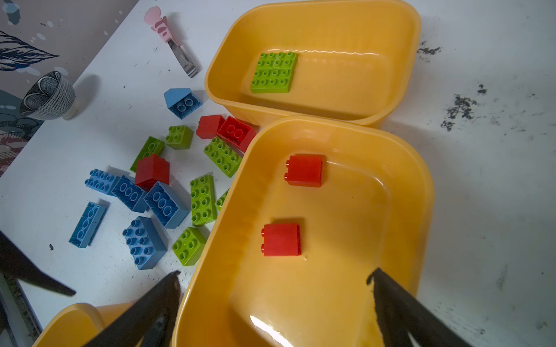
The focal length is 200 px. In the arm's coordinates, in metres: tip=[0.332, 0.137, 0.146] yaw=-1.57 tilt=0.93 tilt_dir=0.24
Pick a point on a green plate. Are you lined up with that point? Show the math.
Green plate: at (274, 71)
Spot straight below the gripper: (312, 271)
Offset right in the picture ≈ -0.035 m
Offset up in the picture ≈ 0.264 m
Picture right, in the arm's axes = (cos(yaw), sin(yaw)) = (cos(-1.57), sin(-1.57)) = (0.001, -1.000)
Picture up, in the arm's axes = (-sin(yaw), cos(yaw)) = (1.000, 0.001)
Move = offset right × picture right + offset up × picture up = -0.035 × (0.001, -1.000) + 0.264 × (1.000, 0.001) = (0.264, 0.035) m
Goal = tip + move = (0.332, 0.137) + (0.264, 0.035) = (0.596, 0.172) m
Length of the move = √(0.264² + 0.035²) = 0.266 m
Lined up (within 0.02 m)? 0.266 ≥ 0.02, so no
